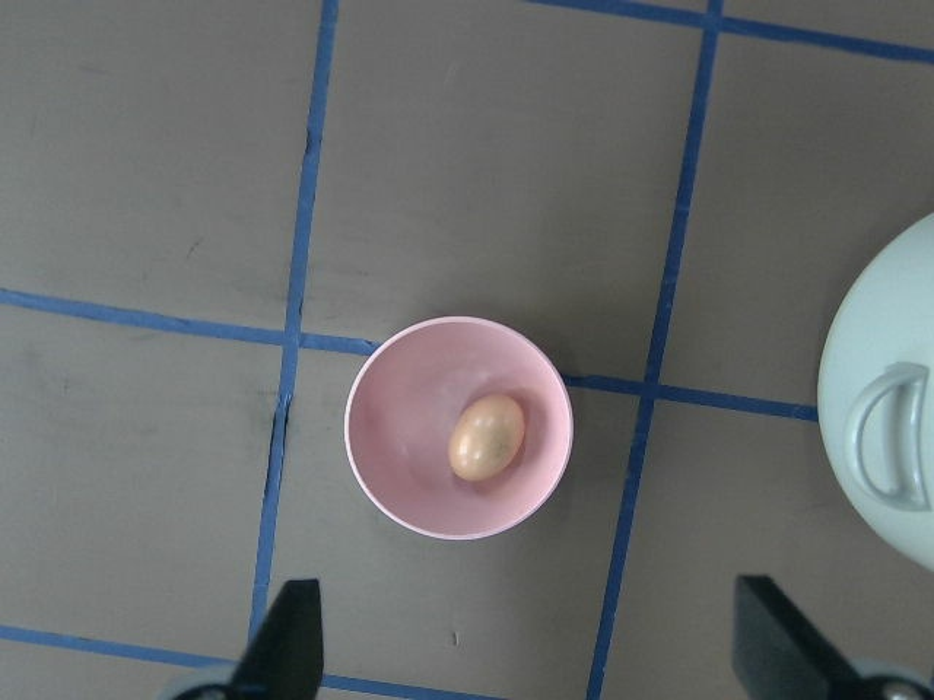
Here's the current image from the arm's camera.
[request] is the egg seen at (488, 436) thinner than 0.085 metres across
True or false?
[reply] True.
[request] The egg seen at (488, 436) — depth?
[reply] Its depth is about 41.4 centimetres.
